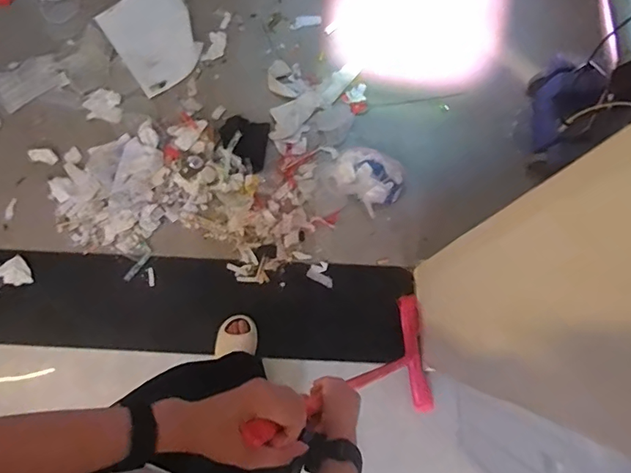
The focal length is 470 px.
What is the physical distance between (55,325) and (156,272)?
367 millimetres

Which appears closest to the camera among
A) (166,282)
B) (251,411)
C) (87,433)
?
(87,433)

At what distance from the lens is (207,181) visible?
1.536 m

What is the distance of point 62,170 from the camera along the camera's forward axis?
5.158 feet

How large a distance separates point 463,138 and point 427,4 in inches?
20.43

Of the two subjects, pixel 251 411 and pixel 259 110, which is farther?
pixel 259 110

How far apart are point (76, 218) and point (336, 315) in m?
0.911

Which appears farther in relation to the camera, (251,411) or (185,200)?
(185,200)

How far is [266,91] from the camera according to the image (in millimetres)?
1627

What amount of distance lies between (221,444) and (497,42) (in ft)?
5.368

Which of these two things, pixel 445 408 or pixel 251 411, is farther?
pixel 445 408

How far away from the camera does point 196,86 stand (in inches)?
64.91

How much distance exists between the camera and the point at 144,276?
1519mm

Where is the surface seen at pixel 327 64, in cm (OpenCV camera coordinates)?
(4.3, -59.5, 163.3)

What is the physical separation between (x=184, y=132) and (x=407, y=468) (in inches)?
50.43

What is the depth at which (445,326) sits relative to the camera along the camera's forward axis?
40.08 inches

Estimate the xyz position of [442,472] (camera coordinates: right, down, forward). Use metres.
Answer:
(0.381, 0.710, 1.419)

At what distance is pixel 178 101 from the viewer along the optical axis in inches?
64.23

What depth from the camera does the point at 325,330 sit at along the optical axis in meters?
1.450

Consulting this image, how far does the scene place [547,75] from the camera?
1492mm

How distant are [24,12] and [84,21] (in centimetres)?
22.6

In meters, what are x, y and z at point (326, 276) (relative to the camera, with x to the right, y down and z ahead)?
(0.035, 0.127, 1.495)

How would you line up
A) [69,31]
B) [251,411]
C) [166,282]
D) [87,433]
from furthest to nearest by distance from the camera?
1. [69,31]
2. [166,282]
3. [251,411]
4. [87,433]
